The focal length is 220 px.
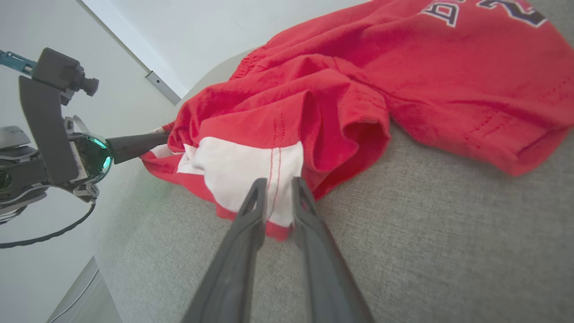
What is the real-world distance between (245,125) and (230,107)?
57 millimetres

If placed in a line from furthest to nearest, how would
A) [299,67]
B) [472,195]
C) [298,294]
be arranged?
[299,67], [298,294], [472,195]

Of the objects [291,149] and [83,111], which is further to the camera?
[83,111]

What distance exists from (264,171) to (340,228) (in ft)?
0.171

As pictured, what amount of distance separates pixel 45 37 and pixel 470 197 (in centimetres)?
120.0

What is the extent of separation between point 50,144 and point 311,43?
8.47 inches

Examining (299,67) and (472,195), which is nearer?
(472,195)

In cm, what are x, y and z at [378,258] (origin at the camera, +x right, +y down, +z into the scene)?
(4.3, 3.8, 10.2)

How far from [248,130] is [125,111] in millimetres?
1100

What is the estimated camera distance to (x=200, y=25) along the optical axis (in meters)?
0.662

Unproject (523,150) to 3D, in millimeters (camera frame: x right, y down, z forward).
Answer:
(99, -12, 87)

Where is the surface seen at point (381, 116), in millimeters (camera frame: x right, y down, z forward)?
(44, -29, 102)

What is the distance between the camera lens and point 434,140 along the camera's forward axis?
11.1 cm

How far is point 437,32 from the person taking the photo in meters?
0.120

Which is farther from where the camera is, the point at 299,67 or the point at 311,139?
the point at 299,67

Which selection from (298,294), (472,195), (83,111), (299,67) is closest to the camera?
(472,195)

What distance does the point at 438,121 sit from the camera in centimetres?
10.8

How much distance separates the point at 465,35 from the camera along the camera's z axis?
111 millimetres

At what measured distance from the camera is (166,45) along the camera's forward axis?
2.679 feet

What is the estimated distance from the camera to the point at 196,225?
20.7 centimetres

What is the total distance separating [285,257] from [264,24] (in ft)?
2.012

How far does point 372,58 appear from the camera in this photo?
0.144 meters

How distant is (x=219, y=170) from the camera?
118 millimetres
